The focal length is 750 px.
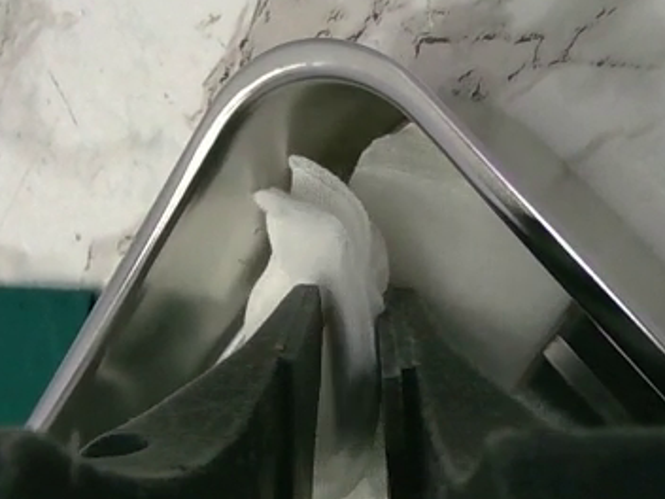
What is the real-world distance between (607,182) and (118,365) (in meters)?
0.111

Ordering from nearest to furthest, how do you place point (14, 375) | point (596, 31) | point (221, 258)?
point (596, 31) < point (221, 258) < point (14, 375)

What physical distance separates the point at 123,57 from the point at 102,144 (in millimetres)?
26

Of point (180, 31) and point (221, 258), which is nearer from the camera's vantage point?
point (221, 258)

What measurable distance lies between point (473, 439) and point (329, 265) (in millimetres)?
69

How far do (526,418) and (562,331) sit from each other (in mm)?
59

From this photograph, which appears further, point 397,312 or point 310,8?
point 310,8

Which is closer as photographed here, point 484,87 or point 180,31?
point 484,87

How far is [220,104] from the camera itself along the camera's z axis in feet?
0.403

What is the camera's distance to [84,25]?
0.710 ft

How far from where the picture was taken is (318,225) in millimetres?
140

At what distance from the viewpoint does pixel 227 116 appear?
0.123 metres

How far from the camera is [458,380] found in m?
0.095

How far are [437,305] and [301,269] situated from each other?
0.027 m

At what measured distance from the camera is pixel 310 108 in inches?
5.12

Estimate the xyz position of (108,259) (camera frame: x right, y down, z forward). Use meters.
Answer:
(-0.065, 0.003, 0.223)

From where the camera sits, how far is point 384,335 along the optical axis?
0.402 feet

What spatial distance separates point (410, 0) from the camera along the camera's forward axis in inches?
5.90

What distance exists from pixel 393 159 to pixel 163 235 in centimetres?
4.6

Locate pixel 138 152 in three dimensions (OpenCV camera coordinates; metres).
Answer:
(-0.053, -0.027, 0.209)

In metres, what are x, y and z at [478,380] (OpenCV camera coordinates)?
(0.019, 0.017, 0.095)

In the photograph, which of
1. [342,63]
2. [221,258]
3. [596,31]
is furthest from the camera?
[221,258]

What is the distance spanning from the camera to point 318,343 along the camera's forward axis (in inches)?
5.20
